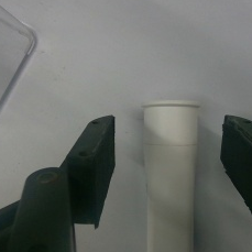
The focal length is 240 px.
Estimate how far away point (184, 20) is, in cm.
12.7
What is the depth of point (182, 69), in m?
0.13
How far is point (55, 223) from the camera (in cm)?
4.9
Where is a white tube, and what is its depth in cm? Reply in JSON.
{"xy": [170, 170], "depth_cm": 9.2}
